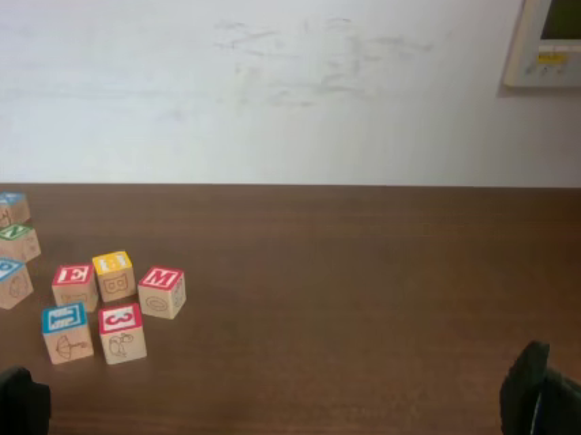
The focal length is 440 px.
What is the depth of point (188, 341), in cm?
35.2
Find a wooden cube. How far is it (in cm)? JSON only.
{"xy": [67, 337], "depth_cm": 32.3}
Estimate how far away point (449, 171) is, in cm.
62.1
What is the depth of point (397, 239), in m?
0.495
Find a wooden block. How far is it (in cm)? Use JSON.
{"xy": [163, 284], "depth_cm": 36.7}
